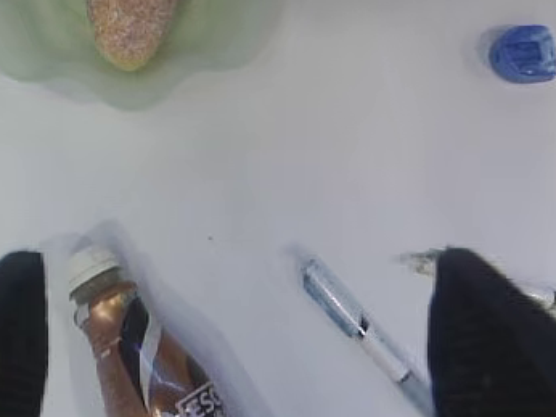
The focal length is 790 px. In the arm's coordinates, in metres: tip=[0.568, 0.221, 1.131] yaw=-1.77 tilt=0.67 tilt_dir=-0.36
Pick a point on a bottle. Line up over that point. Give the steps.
Bottle: at (175, 406)
Going straight down, the gripper lands at: (155, 324)
Offset right in the image ≈ 0.011 m
Offset up in the image ≈ -0.040 m
Image right, in the arm's axes = (cos(yaw), sin(yaw)) = (cos(-1.77), sin(-1.77)) = (-0.198, -0.980)
Image up, in the arm's axes = (-sin(yaw), cos(yaw)) = (0.980, -0.198)
Move = offset right × image right + offset up × image up = 0.011 × (-0.198, -0.980) + (-0.040) × (0.980, -0.198) = (-0.041, -0.003) m
New position = tip + move = (0.568, 0.221) + (-0.041, -0.003) = (0.527, 0.218) m
Length of the move = √((-0.041)² + (-0.003)²) = 0.041 m
Lined up before moving (within 0.02 m)? 0.041 ≥ 0.02, so no
